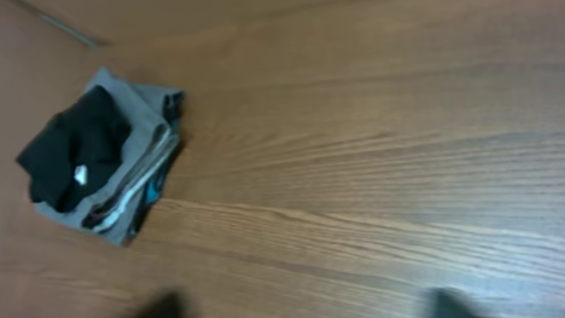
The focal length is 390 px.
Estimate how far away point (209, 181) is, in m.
0.651
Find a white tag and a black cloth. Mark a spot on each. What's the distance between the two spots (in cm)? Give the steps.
White tag: at (80, 175), depth ~ 65.9 cm
Black cloth: at (82, 137), depth ~ 66.1 cm
Offset across the image ~ 6.6 cm
Depth offset = 66.1 - 65.9 = 0.2 cm
Straight-line distance = sqrt(offset across the image**2 + depth offset**2) = sqrt(6.6**2 + 0.2**2) = 6.6 cm
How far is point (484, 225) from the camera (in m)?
0.441
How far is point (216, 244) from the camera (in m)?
0.596
